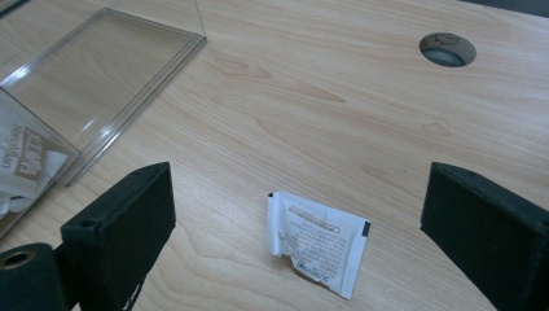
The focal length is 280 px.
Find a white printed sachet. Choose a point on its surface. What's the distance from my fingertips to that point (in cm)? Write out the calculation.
Where the fingertips would meet: pixel (296, 171), depth ≈ 11.2 cm
White printed sachet: pixel (317, 233), depth ≈ 17.5 cm
Forward = object depth - fingertip depth = 17.5 - 11.2 = 6.3 cm
Right of the fingertips ≈ 1.8 cm
Down from the fingertips ≈ 4.2 cm
Distance = √(forward² + right² + down²) = √(6.3² + 1.8² + 4.2²) = 7.8 cm
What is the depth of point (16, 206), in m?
0.190
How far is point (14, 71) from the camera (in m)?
0.287
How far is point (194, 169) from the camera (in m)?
0.212
